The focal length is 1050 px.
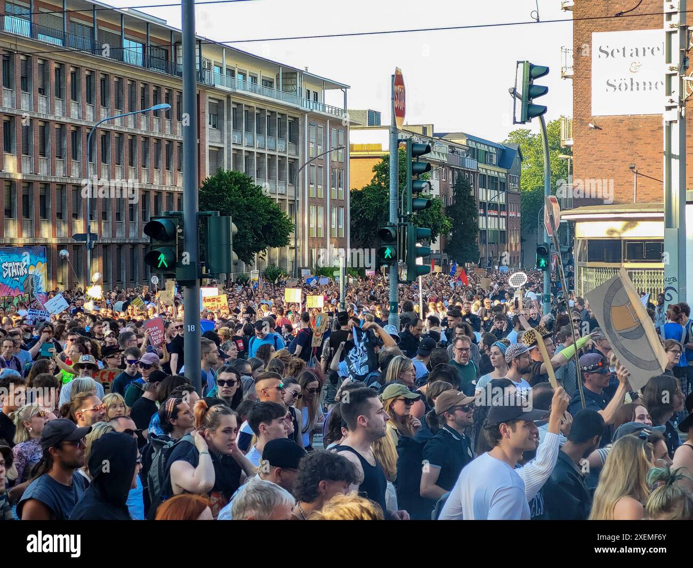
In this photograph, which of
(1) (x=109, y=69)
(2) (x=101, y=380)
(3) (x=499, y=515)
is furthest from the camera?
(1) (x=109, y=69)

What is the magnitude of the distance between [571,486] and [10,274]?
2979cm

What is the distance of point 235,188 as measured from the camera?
62.2 meters

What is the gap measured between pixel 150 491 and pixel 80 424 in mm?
1318

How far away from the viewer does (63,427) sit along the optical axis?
605 centimetres

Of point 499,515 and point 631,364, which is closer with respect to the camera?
point 499,515

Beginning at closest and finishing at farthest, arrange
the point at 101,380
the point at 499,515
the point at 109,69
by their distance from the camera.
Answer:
the point at 499,515 → the point at 101,380 → the point at 109,69

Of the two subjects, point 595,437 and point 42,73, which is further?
point 42,73

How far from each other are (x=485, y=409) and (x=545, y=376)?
3250 mm

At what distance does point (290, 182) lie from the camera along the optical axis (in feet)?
259

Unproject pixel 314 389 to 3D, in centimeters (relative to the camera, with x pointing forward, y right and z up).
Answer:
(954, -29, -95)

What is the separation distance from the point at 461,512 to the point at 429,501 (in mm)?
1359

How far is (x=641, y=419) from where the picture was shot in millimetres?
7547

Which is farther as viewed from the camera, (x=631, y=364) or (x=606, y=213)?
(x=606, y=213)

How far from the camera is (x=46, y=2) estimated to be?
52.3 meters

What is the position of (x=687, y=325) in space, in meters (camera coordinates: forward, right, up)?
(13.78, 4.47, -0.55)

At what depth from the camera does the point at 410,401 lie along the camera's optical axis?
7.56 m

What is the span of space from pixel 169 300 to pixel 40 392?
1743 cm

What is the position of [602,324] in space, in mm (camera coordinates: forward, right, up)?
(8516, 2077, -324)

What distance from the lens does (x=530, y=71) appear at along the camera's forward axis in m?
13.8

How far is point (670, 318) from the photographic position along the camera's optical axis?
1420 cm

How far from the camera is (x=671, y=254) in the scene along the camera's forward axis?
17.6 meters
